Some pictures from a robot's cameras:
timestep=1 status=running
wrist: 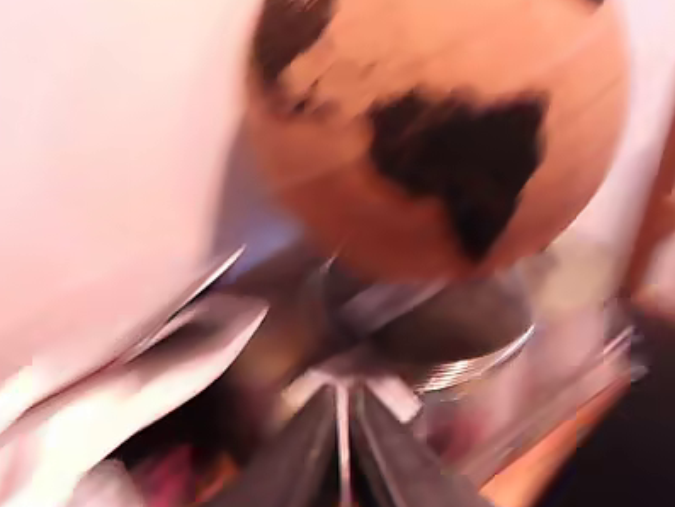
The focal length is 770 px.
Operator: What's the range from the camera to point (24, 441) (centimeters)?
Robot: 48.0
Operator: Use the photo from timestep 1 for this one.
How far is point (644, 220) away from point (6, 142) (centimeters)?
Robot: 78.2
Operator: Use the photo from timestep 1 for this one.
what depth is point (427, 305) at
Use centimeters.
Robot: 66.7
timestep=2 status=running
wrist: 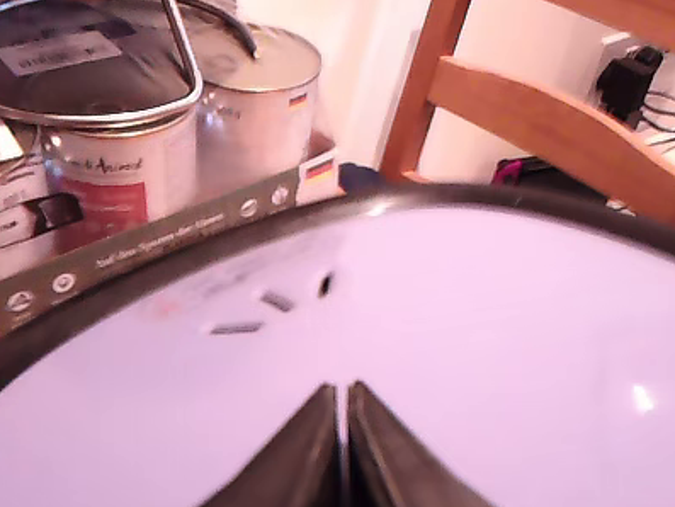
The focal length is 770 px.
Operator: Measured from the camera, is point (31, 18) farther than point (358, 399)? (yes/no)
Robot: yes
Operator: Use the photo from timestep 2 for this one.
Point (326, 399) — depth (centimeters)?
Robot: 12.4
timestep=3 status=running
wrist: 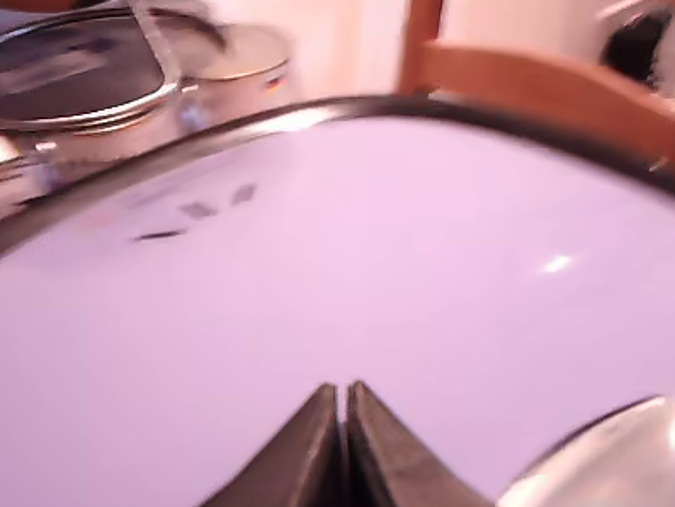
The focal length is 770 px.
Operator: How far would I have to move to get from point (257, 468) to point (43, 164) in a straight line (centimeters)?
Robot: 43.8
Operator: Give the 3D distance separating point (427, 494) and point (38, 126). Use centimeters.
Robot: 49.1
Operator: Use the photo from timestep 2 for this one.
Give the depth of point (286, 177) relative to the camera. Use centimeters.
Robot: 58.8
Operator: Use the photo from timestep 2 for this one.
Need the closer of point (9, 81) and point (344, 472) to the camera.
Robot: point (344, 472)
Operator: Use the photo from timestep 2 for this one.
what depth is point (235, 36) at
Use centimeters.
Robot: 59.4
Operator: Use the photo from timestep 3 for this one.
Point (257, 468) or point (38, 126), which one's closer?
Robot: point (257, 468)
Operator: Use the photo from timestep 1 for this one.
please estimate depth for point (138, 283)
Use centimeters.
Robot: 66.9
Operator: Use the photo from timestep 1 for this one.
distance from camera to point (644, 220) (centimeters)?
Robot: 100.4
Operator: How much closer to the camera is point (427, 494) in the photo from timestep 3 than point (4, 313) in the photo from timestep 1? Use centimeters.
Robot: 52.0
